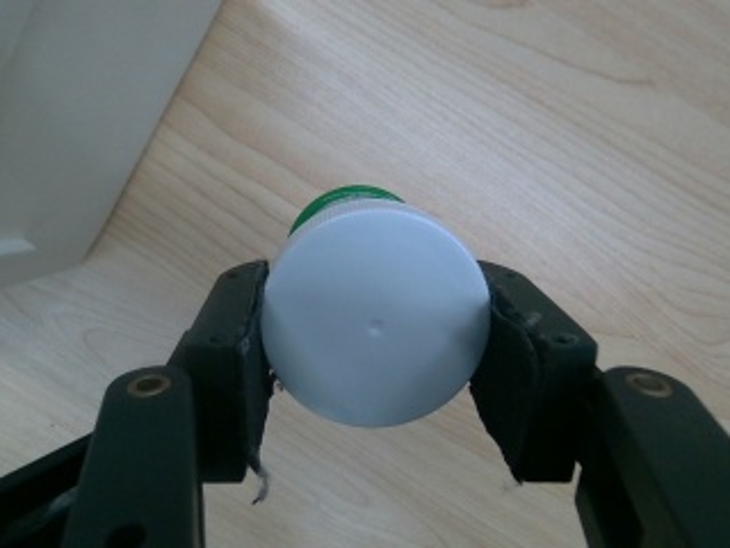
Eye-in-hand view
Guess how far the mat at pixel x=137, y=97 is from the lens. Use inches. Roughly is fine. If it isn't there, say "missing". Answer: missing
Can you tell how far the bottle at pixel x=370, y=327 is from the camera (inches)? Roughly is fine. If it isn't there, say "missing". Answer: About 3 in.
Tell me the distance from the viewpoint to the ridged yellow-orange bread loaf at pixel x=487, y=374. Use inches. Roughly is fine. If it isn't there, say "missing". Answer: missing
